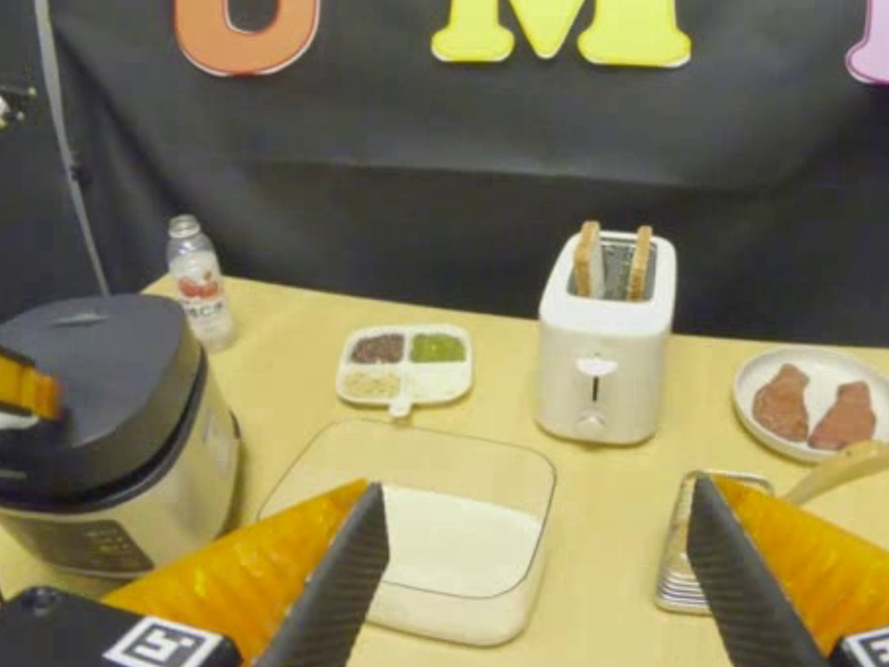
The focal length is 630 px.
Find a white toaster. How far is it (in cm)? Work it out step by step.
Position in the image: (597, 405)
Edges: (541, 329), (663, 344)
Span in pixels = sqrt((663 - 541)**2 + (344 - 329)**2) = 123 px
Actual span ~ 11.8 cm
Depth = focal length * actual span / span in pixels = 630 * 11.8 / 123 = 60.4 cm
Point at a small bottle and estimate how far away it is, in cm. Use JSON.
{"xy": [187, 248], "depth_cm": 70.6}
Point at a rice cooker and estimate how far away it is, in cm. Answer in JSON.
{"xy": [101, 483], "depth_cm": 32.4}
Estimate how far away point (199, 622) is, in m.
0.07
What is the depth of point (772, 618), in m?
0.08
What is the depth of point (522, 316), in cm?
101.2
